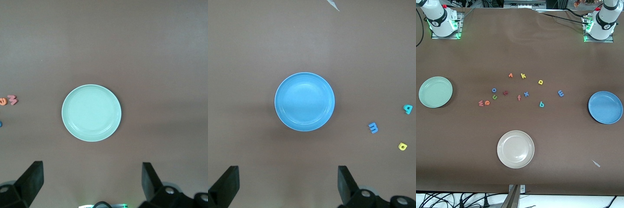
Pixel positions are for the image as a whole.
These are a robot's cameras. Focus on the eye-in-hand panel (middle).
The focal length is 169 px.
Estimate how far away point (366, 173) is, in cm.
62.9
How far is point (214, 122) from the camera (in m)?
0.586
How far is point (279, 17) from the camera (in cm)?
52.2
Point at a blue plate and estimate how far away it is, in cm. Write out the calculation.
Location: (304, 102)
Edge pixels: (274, 102), (335, 102)
Apparent size = 335 - 274 = 61 px
Actual size: about 19.9 cm
Depth = focal length * actual size / apparent size = 169 * 19.9 / 61 = 55.1 cm
